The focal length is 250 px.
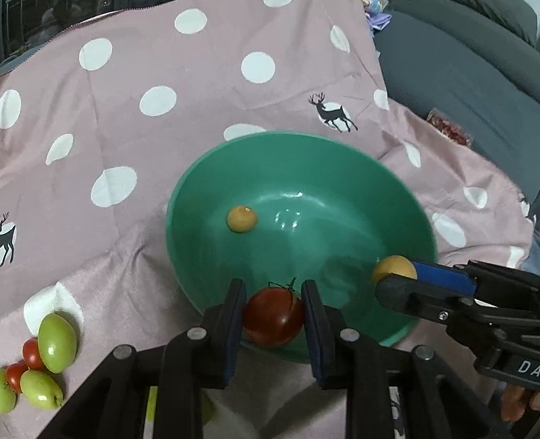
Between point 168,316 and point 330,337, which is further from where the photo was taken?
point 168,316

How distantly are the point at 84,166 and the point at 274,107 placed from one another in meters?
0.341

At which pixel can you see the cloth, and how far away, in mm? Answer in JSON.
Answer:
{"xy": [133, 130], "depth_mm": 338}

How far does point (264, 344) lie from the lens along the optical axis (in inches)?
4.08

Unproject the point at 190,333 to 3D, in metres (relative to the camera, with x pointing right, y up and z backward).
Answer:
(-0.028, -0.039, -0.076)

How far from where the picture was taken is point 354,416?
0.044 m

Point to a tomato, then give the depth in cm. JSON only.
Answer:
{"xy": [274, 317], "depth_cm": 10.2}

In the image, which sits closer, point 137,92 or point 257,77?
point 137,92

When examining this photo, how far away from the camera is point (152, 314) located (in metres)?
0.163

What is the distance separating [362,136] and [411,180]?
0.432ft

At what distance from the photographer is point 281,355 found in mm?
119

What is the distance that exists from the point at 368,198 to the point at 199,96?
1.128 ft

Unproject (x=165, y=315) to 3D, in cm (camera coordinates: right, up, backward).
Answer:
(-7.6, -6.9, -16.0)

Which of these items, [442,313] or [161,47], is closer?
[442,313]

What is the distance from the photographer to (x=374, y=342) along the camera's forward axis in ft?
0.230

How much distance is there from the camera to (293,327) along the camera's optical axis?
0.334ft

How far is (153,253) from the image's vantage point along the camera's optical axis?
0.191m

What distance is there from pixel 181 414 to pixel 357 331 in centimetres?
6.2

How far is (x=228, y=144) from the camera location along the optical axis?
213mm
